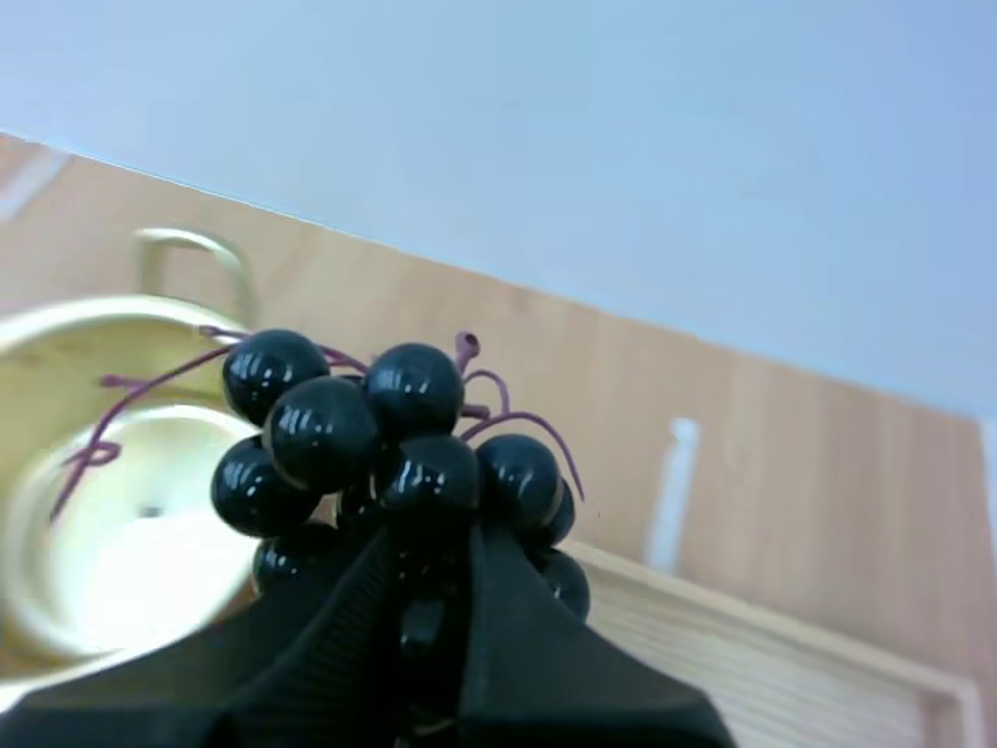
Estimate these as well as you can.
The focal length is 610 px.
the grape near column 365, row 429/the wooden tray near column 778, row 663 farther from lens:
The wooden tray
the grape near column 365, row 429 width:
1.9 cm
